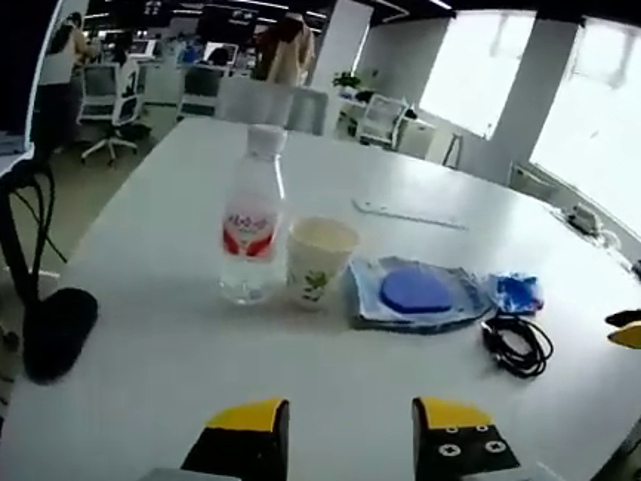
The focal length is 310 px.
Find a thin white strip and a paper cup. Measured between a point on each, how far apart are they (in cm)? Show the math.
Thin white strip: pixel (410, 212), depth ≈ 67.0 cm
Paper cup: pixel (319, 261), depth ≈ 29.1 cm
Difference in the image plane ≈ 19.5 cm
Depth difference = 67.0 − 29.1 = 37.9 cm
Total distance = √(difference in the image plane² + depth difference²) = √(19.5² + 37.9²) = 42.6 cm
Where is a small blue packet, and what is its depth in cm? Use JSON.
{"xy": [514, 293], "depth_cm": 48.3}
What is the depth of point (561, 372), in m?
0.358
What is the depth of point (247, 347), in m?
0.266
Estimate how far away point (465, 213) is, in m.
0.798
